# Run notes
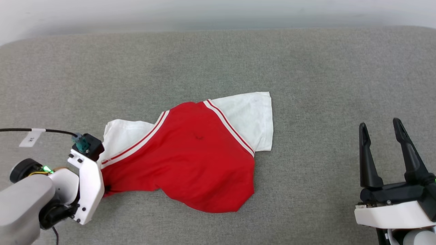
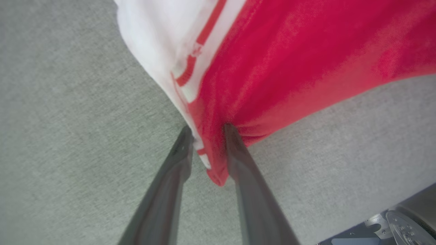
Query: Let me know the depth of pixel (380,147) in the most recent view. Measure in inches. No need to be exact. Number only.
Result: 4
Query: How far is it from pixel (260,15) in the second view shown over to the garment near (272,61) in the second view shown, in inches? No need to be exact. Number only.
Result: 1
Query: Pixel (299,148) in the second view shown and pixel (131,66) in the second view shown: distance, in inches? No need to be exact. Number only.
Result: 4
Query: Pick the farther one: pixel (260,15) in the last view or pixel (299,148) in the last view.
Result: pixel (299,148) in the last view
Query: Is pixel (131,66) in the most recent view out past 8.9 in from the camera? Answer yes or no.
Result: No.
